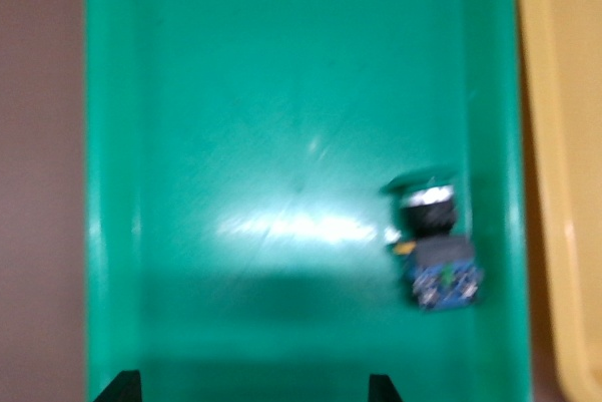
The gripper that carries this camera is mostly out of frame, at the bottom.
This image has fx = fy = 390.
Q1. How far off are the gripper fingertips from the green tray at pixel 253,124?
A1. 16.0 cm

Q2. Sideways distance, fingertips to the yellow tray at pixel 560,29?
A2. 18.6 cm to the right

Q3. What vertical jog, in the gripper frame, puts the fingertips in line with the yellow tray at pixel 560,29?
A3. 18.3 cm up

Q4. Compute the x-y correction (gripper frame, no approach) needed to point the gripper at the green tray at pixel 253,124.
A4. 0.8 cm to the left; 12.4 cm up

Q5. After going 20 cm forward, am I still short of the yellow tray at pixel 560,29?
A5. no

